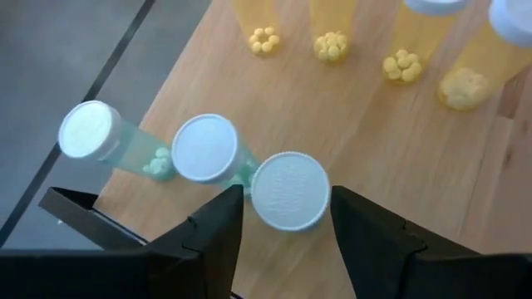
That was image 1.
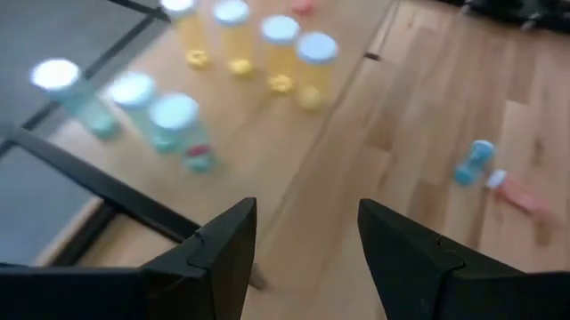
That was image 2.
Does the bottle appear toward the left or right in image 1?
Left
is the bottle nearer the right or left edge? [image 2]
Left
